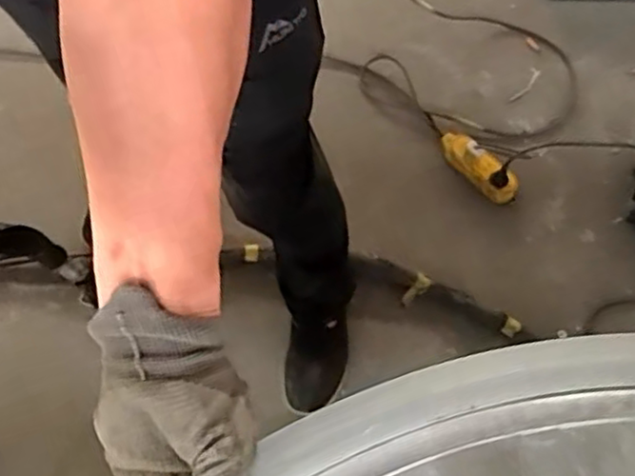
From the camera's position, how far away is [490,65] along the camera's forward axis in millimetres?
1443

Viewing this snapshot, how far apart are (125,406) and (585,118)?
1229 mm

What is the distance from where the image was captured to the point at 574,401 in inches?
16.20

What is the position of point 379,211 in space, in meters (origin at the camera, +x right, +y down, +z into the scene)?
(0.120, -0.051, 1.318)

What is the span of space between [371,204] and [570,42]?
58.3cm

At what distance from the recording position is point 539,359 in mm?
404

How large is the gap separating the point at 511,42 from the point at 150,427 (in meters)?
1.318

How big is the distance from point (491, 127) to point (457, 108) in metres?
0.082

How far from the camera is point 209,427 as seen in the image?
353 mm

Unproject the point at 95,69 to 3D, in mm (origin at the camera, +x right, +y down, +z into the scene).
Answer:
(-109, -83, 336)

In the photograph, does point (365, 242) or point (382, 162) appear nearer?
point (365, 242)

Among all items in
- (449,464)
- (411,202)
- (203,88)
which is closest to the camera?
(203,88)

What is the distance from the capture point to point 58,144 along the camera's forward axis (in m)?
1.400

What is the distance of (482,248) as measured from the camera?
127.5cm

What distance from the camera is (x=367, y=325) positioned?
3.907 feet

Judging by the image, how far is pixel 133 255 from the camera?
358 mm

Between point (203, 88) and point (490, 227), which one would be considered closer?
point (203, 88)

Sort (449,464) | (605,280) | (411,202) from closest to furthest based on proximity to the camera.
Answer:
(449,464), (605,280), (411,202)

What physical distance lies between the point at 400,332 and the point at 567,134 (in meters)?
0.543

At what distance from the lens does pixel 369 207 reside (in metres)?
1.324

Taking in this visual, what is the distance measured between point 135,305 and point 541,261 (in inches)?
40.08

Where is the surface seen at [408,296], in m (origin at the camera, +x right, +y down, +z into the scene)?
(0.158, 0.101, 1.180)
